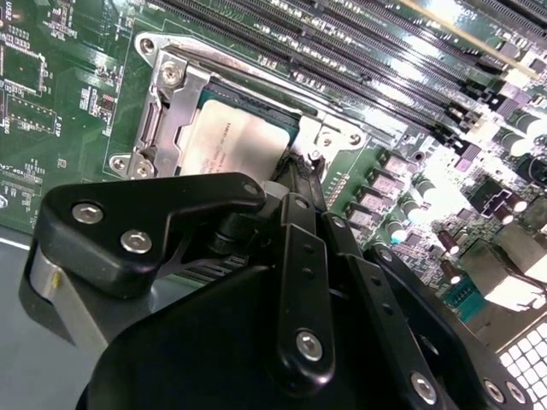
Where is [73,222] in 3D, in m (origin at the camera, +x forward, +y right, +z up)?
(0.071, -0.042, -0.004)

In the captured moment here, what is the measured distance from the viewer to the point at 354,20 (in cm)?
12.6

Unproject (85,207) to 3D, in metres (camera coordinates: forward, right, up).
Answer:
(0.076, -0.042, -0.001)

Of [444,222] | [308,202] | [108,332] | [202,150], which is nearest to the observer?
[108,332]

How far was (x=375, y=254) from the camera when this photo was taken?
0.123m

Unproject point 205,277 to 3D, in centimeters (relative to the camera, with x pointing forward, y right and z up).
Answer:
(20.3, -4.0, -4.5)

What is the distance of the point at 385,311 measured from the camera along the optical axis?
87mm

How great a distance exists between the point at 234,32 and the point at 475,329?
20.0 cm

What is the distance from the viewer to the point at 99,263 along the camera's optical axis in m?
0.068

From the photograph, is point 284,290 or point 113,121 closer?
point 284,290

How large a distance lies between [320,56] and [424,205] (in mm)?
91

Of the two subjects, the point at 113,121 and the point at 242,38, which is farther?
the point at 113,121

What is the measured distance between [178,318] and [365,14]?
0.400ft

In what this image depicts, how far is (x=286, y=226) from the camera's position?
10.2 centimetres

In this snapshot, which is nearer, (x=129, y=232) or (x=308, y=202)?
(x=129, y=232)

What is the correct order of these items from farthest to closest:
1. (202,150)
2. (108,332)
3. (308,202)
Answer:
(202,150) > (308,202) > (108,332)

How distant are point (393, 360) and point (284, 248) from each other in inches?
1.45

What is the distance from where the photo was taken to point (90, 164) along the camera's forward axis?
0.161 metres

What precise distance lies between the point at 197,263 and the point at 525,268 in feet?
0.499

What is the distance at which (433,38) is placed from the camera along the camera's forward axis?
0.424 ft

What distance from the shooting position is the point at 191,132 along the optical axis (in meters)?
0.144

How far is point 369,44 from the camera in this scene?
0.131 metres

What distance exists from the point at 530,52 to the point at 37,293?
0.185 metres
